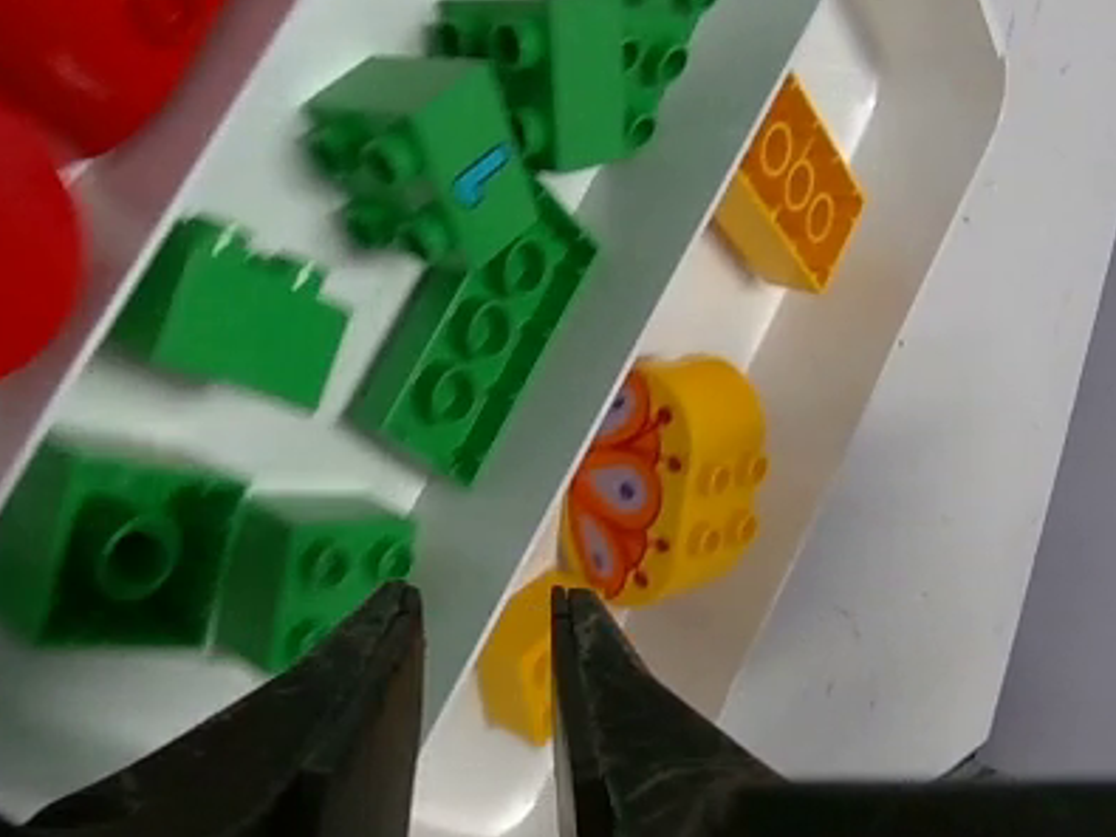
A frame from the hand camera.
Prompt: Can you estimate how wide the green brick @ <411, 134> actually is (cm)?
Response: Probably around 3.3 cm.

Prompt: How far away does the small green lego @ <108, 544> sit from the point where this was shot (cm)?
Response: I'd estimate 17.5 cm.

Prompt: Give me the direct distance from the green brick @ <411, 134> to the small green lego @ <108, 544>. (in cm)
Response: Close to 8.3 cm.

